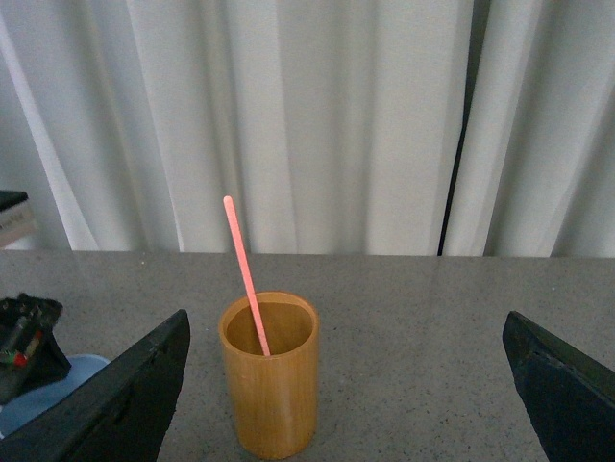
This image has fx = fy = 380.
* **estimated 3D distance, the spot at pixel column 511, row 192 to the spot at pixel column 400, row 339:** 12.4 inches
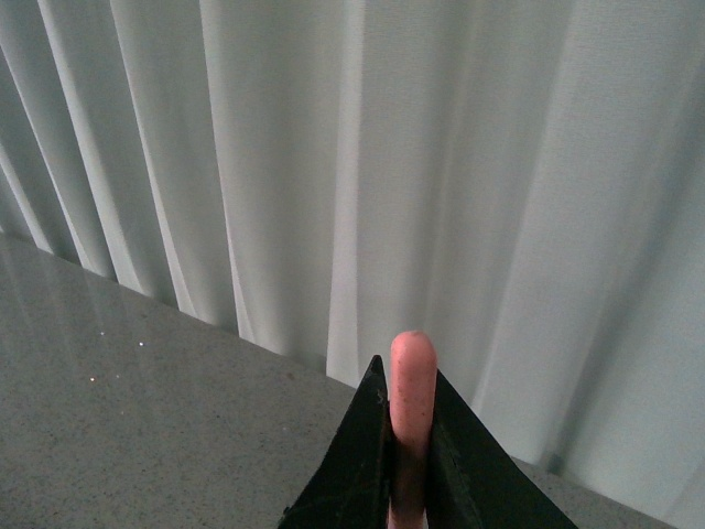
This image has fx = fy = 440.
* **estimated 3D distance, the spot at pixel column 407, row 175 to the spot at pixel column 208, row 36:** 9.1 inches
